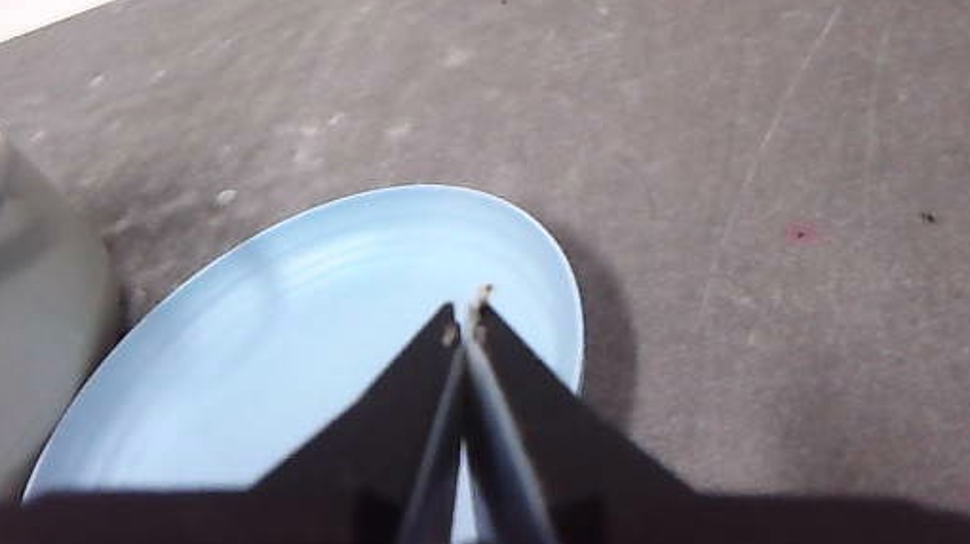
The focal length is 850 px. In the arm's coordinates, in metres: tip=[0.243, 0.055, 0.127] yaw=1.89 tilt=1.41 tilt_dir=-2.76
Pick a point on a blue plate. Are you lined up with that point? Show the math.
Blue plate: pixel (274, 337)
Where the gripper would land if lowered straight down: below the picture
Gap right in the picture ≈ -0.123 m
Gap up in the picture ≈ 0.154 m
Picture right, in the arm's axes = (cos(yaw), sin(yaw)) = (cos(1.89), sin(1.89)) = (-0.314, 0.949)
Picture up, in the arm's axes = (-sin(yaw), cos(yaw)) = (-0.949, -0.314)
Move = gap right × picture right + gap up × picture up = -0.123 × (-0.314, 0.949) + 0.154 × (-0.949, -0.314) = (-0.108, -0.165) m
New position = tip + move = (0.243, 0.055) + (-0.108, -0.165) = (0.135, -0.110) m
Distance to move = √((-0.108)² + (-0.165)²) = 0.197 m
Lined up (within 0.02 m)? 0.197 ≥ 0.02, so no
